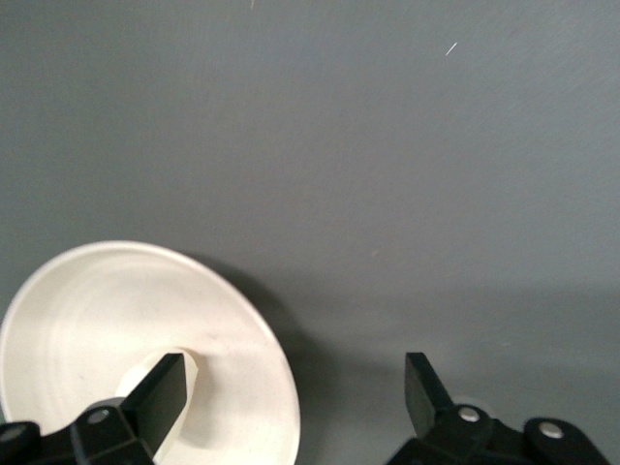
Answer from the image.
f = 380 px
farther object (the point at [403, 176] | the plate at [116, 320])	The plate at [116, 320]
